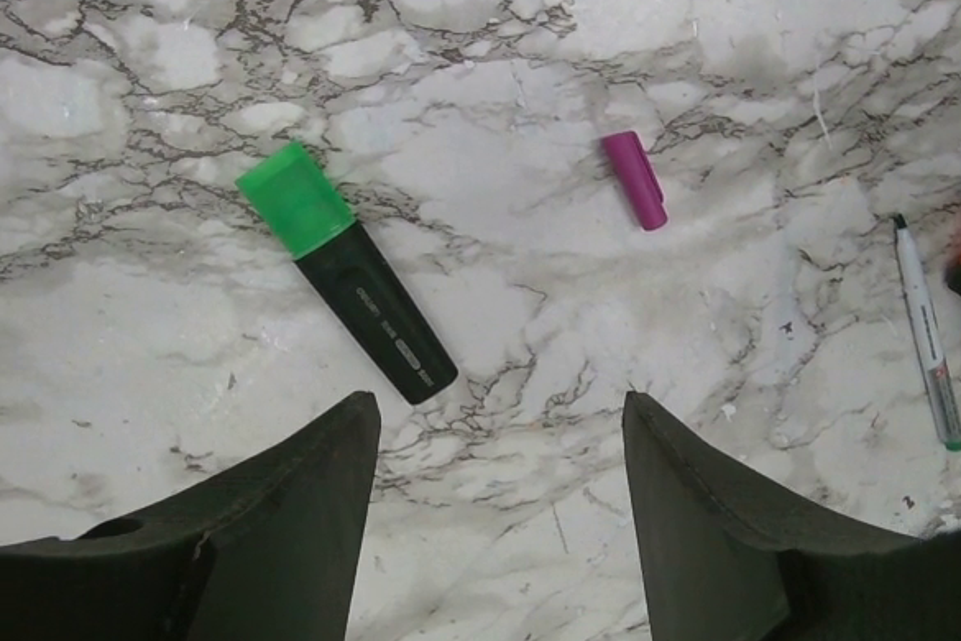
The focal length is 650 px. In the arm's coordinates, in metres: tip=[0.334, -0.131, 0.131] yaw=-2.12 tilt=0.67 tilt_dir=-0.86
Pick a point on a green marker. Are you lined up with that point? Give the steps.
Green marker: pixel (375, 318)
Spot straight below the gripper: (446, 303)
Offset right in the picture ≈ -0.028 m
Offset up in the picture ≈ -0.001 m
Picture right, in the arm's axes = (cos(yaw), sin(yaw)) = (cos(-2.12), sin(-2.12)) = (-0.522, -0.853)
Picture up, in the arm's axes = (-sin(yaw), cos(yaw)) = (0.853, -0.522)
Move = offset right × picture right + offset up × picture up = -0.028 × (-0.522, -0.853) + (-0.001) × (0.853, -0.522) = (0.014, 0.024) m
Goal = tip + move = (0.334, -0.131) + (0.014, 0.024) = (0.348, -0.107) m
Distance to move = √(0.014² + 0.024²) = 0.028 m
Lined up (within 0.02 m)? 0.028 ≥ 0.02, so no
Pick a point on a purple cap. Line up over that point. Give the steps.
Purple cap: pixel (634, 179)
Spot straight below the gripper: (446, 303)
Offset right in the picture ≈ 0.073 m
Offset up in the picture ≈ 0.048 m
Picture right, in the arm's axes = (cos(yaw), sin(yaw)) = (cos(-2.12), sin(-2.12)) = (-0.522, -0.853)
Picture up, in the arm's axes = (-sin(yaw), cos(yaw)) = (0.853, -0.522)
Move = offset right × picture right + offset up × picture up = 0.073 × (-0.522, -0.853) + 0.048 × (0.853, -0.522) = (0.003, -0.087) m
Goal = tip + move = (0.334, -0.131) + (0.003, -0.087) = (0.337, -0.218) m
Distance to move = √(0.003² + (-0.087)²) = 0.087 m
Lined up before the move (within 0.02 m)? 0.087 ≥ 0.02, so no
